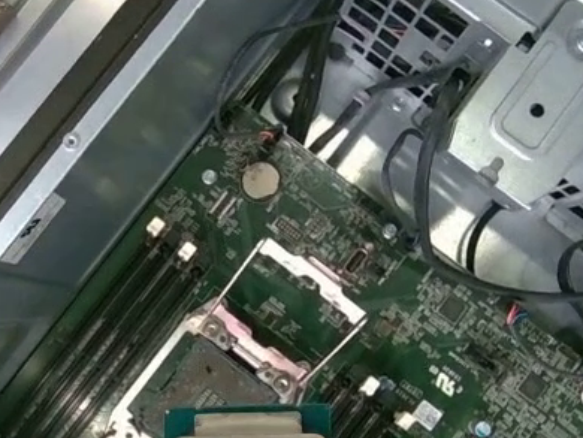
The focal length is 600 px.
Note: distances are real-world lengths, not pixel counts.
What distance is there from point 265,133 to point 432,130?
8.7 cm

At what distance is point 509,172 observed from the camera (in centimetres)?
25.3

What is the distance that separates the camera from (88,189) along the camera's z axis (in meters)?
0.222

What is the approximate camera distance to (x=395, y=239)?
1.074 ft

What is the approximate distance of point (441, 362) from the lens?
0.320 metres

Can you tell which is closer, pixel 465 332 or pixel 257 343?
pixel 257 343

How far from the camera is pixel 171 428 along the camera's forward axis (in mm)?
151

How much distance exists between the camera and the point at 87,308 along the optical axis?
30.3 cm

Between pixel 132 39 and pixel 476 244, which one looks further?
pixel 476 244

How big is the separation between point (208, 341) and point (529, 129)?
177 mm

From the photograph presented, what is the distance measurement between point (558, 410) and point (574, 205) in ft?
0.357

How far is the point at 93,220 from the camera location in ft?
0.833

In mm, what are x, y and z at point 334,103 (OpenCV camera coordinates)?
(24, -66, 355)

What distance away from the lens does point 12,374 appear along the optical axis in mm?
293

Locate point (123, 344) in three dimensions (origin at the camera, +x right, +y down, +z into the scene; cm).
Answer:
(-8.8, 6.6, 30.0)

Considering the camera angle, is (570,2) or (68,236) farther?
(570,2)

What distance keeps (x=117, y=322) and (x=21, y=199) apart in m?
0.151

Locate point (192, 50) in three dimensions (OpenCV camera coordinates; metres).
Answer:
(-0.036, -0.061, 0.217)

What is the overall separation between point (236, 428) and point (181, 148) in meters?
0.187

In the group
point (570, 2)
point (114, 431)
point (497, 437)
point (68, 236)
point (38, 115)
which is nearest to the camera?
point (38, 115)

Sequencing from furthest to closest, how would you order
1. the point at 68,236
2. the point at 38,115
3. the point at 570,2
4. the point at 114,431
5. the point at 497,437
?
the point at 497,437
the point at 114,431
the point at 570,2
the point at 68,236
the point at 38,115

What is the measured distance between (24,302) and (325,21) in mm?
209

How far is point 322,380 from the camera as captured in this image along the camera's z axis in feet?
1.020
